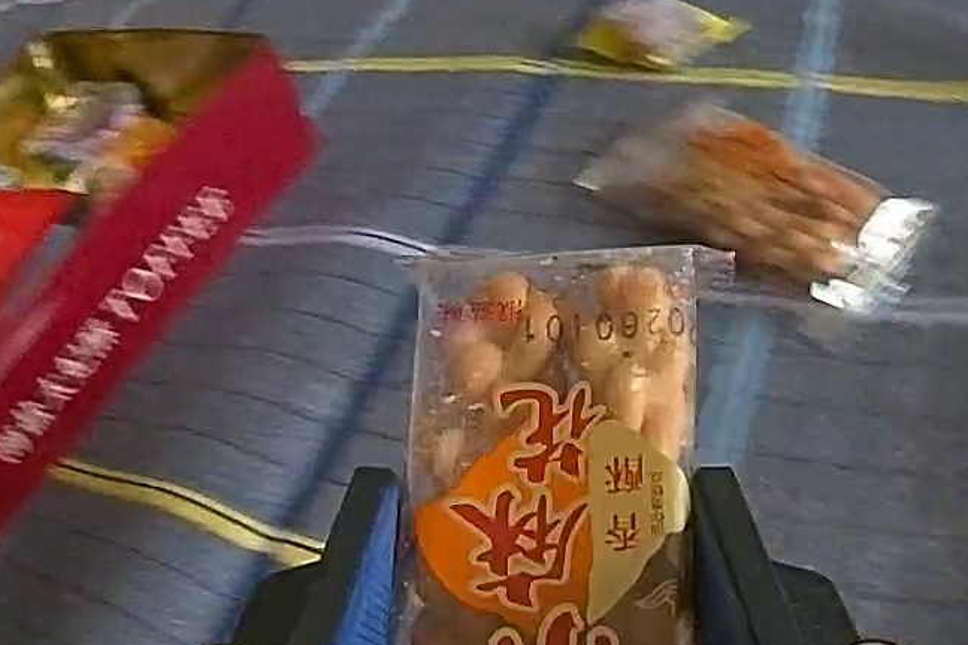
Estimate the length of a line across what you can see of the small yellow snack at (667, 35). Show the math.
Actual span ≈ 6.4 cm
Endpoints: (577, 35), (738, 35)
Apparent span = 738 - 577 = 161 px
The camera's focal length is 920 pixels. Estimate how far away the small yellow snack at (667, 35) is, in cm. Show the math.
Depth = focal length × actual span / apparent span = 920 × 6.4 / 161 = 36.6 cm
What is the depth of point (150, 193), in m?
0.287
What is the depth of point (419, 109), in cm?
36.3
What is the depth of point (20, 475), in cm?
25.0
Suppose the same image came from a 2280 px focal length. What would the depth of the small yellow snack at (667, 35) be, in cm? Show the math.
Depth = focal length × actual span / apparent span = 2280 × 6.4 / 161 = 90.6 cm
